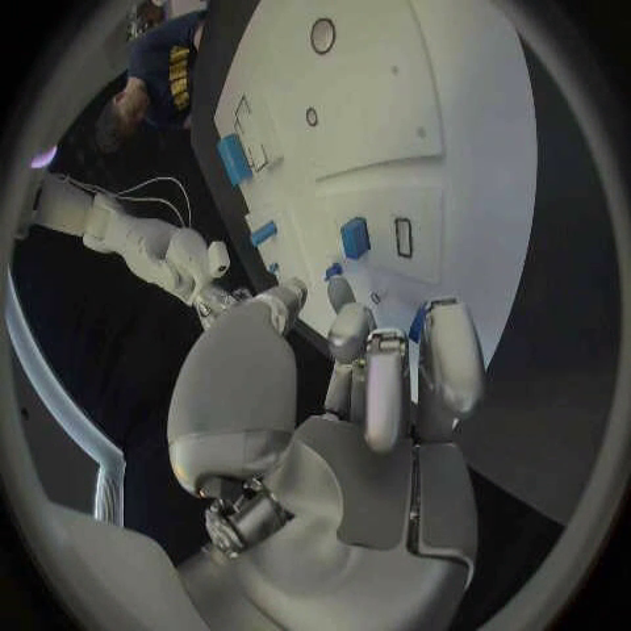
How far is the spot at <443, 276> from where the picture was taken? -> It's about 106 mm away.
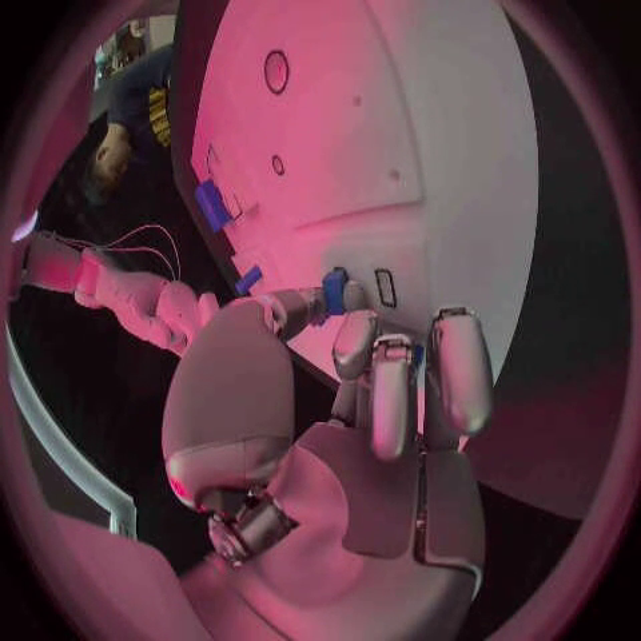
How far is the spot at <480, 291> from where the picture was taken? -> It's about 71 mm away.
